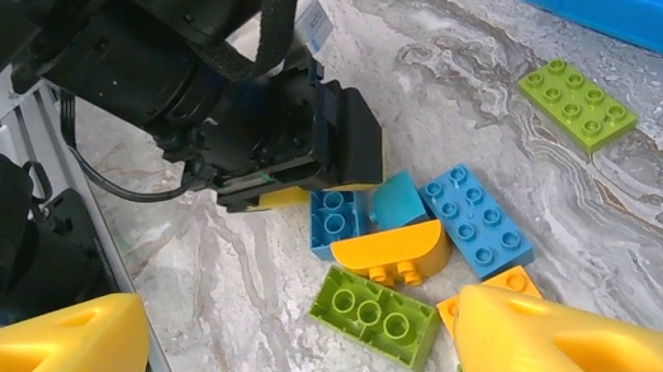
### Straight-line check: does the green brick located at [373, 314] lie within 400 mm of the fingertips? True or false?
true

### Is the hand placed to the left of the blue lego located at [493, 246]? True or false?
true

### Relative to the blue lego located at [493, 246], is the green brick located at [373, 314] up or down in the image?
down

